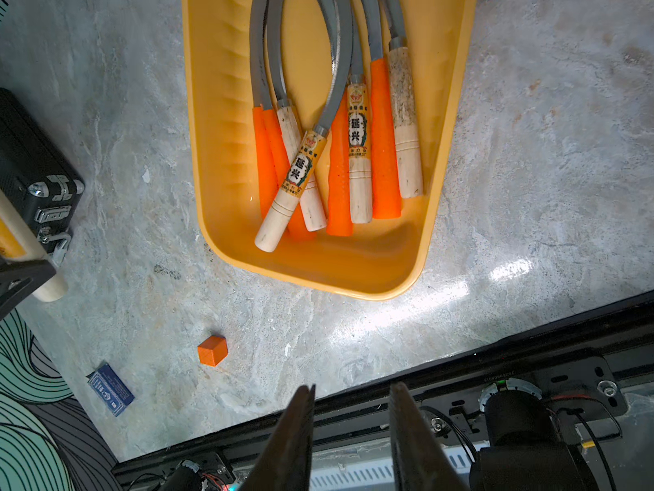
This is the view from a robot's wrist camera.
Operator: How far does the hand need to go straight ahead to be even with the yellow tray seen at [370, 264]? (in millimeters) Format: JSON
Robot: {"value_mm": 199}
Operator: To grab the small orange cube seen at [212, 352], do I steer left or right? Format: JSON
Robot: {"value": "left"}
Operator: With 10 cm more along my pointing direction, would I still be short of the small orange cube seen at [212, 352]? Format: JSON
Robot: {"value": true}
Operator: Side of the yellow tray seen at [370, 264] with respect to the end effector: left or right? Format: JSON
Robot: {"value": "right"}
